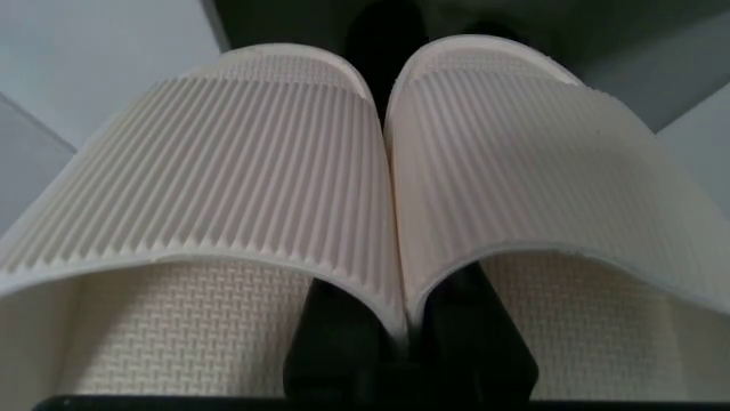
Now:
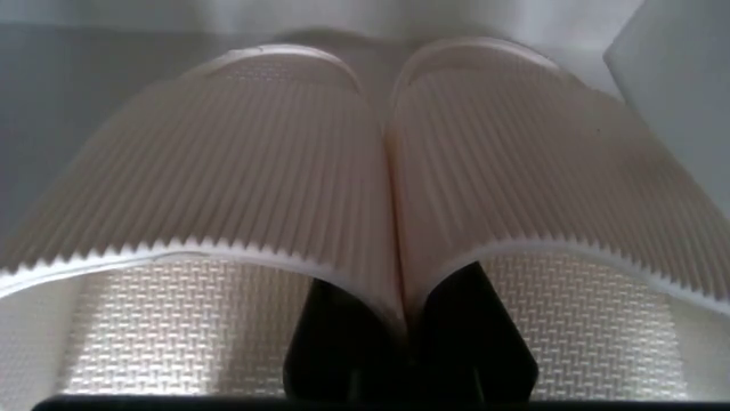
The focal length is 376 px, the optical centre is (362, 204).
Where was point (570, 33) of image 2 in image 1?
out of view
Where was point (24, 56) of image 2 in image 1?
out of view
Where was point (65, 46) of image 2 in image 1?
out of view
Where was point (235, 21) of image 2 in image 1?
out of view
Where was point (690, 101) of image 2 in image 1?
out of view
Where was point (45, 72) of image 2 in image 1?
out of view
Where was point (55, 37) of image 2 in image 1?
out of view
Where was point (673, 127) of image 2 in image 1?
out of view
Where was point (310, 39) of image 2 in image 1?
out of view
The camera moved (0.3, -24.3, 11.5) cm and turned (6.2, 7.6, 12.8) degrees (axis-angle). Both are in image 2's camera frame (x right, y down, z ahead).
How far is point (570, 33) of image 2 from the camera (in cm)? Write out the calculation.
Match in image 1: out of view, so can't triangulate
Estimated depth ≈ 22.1 cm
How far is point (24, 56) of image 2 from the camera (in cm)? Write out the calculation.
Match in image 1: out of view, so can't triangulate
Estimated depth ≈ 21.1 cm
